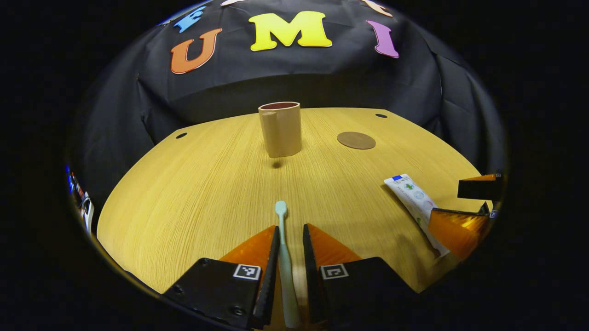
(1) Could you tell me whether the beige cup would fit into a gap 0.09 m wide? Return a boolean.
Solution: true
(2) Which one is deeper in the image, the pale green toothbrush or the round brown coaster? Answer in a sentence.
Solution: The round brown coaster lies farther out.
(3) In this picture, how far from the camera is the beige cup? Tell me briefly.
Solution: Maybe 0.215 m.
(4) In this picture, how far from the camera is the wooden table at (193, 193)? Tell me briefly.
Solution: Approximately 0.180 m.
